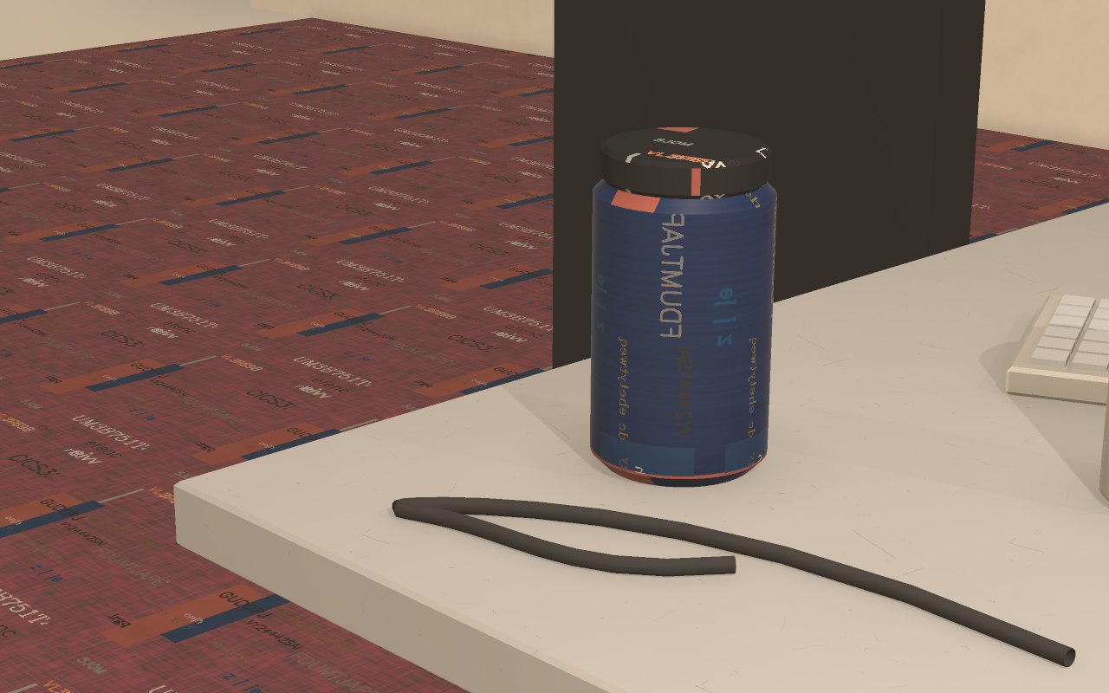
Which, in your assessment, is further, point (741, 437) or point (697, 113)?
point (697, 113)

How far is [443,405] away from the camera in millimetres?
993

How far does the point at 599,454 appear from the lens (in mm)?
910

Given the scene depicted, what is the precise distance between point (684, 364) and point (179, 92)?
4494 mm

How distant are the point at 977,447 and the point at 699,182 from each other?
0.627 ft

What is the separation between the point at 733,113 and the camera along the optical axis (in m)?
2.387

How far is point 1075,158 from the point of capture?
4.583 m

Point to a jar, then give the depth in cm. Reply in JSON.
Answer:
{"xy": [682, 305], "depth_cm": 86.7}

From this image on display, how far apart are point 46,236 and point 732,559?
3293 mm

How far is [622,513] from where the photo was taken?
0.852 meters

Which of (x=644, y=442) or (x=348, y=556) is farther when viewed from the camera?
(x=644, y=442)

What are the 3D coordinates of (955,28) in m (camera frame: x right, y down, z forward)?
(0.406, -0.322, 2.177)

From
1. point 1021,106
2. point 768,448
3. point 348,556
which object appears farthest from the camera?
point 1021,106

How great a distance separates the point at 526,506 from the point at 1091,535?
22.4 centimetres

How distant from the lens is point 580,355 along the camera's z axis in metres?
2.656

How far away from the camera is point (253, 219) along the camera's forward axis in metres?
4.063

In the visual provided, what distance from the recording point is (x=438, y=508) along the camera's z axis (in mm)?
856

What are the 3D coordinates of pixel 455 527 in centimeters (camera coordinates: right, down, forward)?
(-3.9, 7.2, 84.9)
